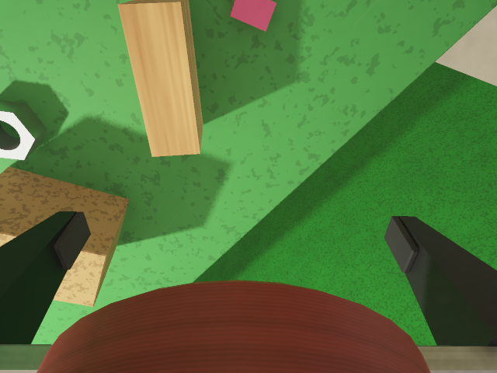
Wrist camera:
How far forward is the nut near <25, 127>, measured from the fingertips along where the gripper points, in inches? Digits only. 5
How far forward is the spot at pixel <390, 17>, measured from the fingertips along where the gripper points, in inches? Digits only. 7
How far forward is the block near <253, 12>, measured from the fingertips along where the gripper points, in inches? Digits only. 6
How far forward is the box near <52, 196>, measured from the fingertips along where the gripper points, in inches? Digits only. 5
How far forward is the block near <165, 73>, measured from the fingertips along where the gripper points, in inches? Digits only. 4
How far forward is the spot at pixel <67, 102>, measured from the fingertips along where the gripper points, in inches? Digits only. 6
